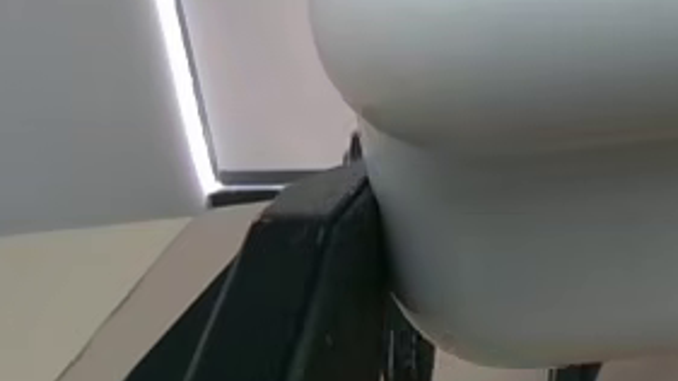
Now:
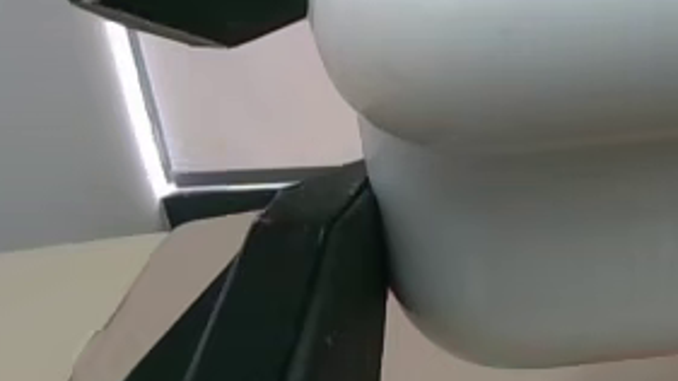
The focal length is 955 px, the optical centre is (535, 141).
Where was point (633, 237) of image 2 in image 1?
moved
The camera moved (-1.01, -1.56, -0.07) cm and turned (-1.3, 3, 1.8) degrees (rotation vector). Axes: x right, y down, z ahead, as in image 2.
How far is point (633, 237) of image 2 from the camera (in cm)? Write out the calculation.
Match in image 1: it moved, so can't triangulate
Depth ≈ 9.0 cm
